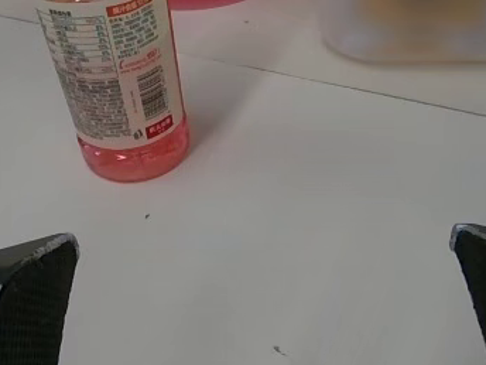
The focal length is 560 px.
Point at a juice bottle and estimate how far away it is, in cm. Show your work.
Position in the image: (110, 43)
Endpoints: (43, 32), (170, 14)
Size in pixels = √((170 − 43)² + (32 − 14)²) = 128 px
Real size ≈ 5.9 cm
Distance from the camera = focal length × real size ÷ size in pixels = 560 × 5.9 ÷ 128 = 25.8 cm
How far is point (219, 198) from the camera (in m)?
0.288
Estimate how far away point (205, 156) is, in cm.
31.2
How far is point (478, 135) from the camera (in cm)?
30.7
